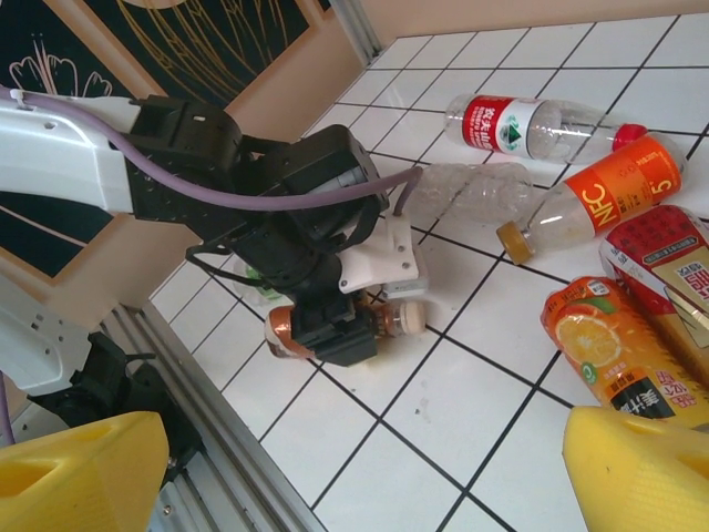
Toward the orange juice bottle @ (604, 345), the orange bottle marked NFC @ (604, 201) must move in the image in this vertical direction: down.
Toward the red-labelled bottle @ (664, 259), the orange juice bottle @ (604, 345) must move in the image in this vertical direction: up.
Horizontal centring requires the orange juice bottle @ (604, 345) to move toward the left.
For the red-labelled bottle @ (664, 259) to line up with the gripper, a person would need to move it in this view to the left.
